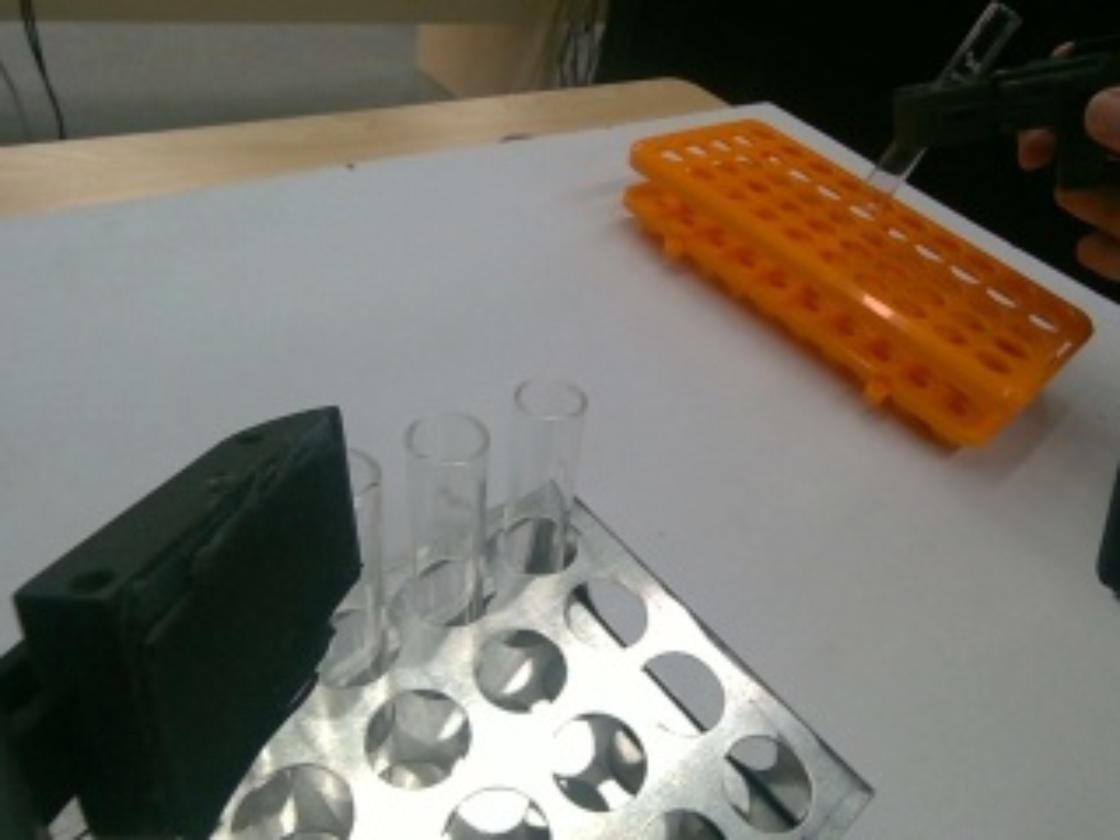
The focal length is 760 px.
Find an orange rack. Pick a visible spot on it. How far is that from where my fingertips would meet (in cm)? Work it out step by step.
Where the fingertips would meet: pixel (714, 433), depth ~ 11.2 cm
Orange rack: pixel (950, 334), depth ~ 35.8 cm
Forward = object depth - fingertip depth = 35.8 - 11.2 = 24.6 cm
Right of the fingertips ~ 13.3 cm
Down from the fingertips ~ -4.3 cm
Total distance = sqrt(forward**2 + right**2 + down**2) = sqrt(24.6**2 + 13.3**2 + (-4.3)**2) = 28.3 cm
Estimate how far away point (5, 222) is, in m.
0.322
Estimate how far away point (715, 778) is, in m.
0.146
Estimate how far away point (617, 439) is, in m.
0.316
